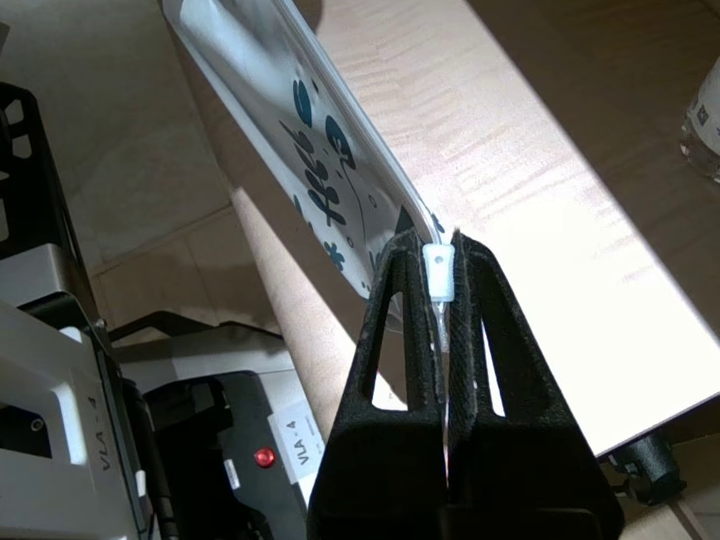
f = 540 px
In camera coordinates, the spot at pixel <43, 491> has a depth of 0.316 m.
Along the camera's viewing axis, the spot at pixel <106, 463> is 0.408 m out.
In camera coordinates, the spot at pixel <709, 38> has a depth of 0.348 m.
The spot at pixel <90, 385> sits 0.434 m from the camera.
